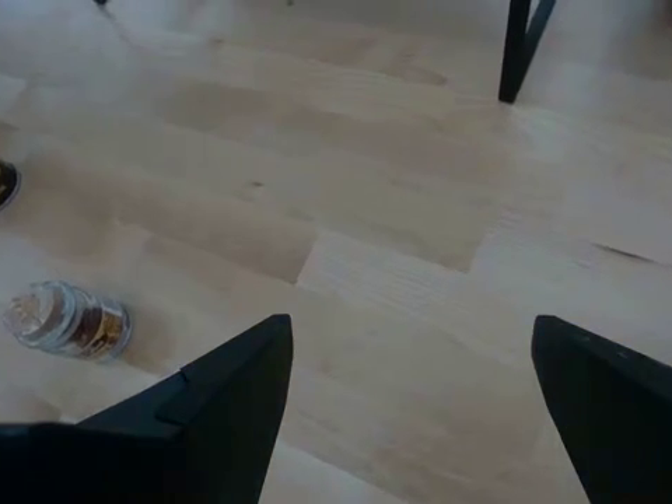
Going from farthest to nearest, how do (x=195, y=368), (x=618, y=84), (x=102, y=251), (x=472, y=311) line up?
(x=102, y=251), (x=618, y=84), (x=472, y=311), (x=195, y=368)

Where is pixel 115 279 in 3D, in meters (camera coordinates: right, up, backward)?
(-0.154, -0.019, -0.329)

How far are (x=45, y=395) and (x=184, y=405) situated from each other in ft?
1.00

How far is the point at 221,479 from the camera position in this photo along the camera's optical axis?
0.228ft

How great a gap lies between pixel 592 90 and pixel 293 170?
216 millimetres

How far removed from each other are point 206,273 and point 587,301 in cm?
24.1

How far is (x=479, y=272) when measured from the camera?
27.1 cm

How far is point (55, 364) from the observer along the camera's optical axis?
0.32 meters

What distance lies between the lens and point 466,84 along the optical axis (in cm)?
32.3

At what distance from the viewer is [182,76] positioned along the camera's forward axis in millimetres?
389

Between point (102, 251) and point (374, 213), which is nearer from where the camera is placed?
point (374, 213)

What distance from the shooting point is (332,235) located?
0.30m

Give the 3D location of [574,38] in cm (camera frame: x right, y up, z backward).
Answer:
(17.4, 15.6, -31.7)

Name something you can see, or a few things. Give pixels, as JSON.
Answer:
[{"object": "small clear jar", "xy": [66, 318]}]

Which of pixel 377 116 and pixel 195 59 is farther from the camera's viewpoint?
pixel 195 59

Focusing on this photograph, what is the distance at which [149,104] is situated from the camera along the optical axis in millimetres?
385

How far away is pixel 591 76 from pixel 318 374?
0.27 meters

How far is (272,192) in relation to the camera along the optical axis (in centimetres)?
32.6
